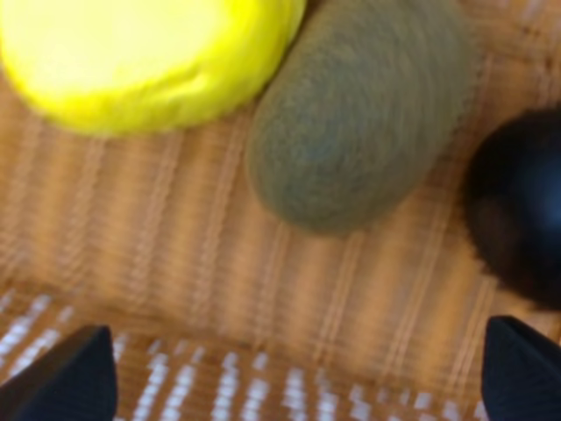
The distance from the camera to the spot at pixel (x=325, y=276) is 20.8cm.
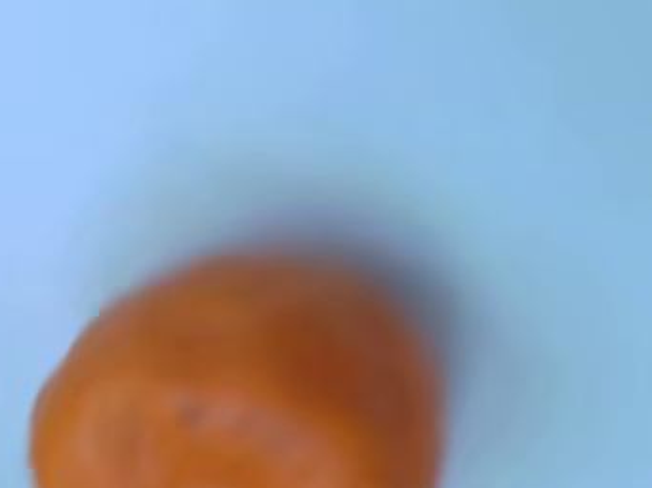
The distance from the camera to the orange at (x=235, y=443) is 18.4cm.
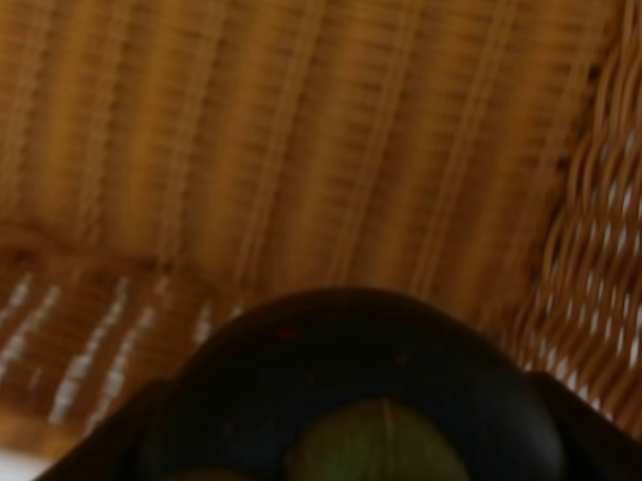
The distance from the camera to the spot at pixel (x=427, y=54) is 20.1cm.
